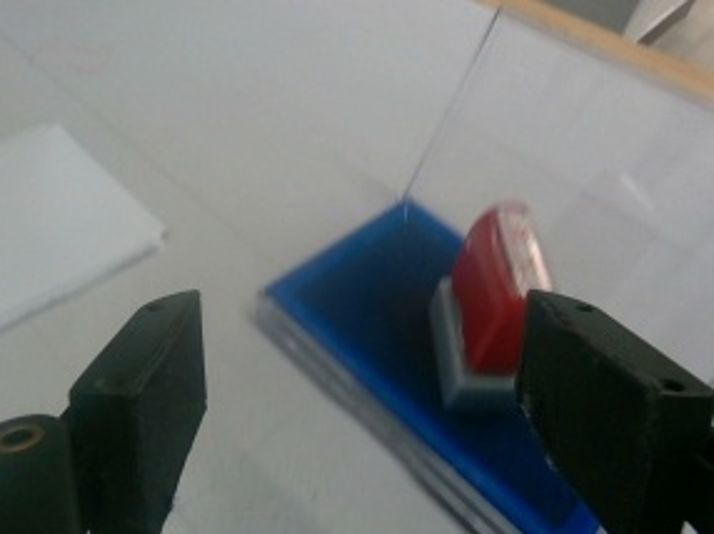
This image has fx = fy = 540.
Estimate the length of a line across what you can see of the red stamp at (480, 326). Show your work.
True span: about 6.9 cm
Edges: (454, 409), (521, 203)
Apparent span = sqrt((521 - 454)^2 + (409 - 203)^2) = 217 px
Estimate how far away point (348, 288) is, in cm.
20.9
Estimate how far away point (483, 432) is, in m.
0.176
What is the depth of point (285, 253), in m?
0.238
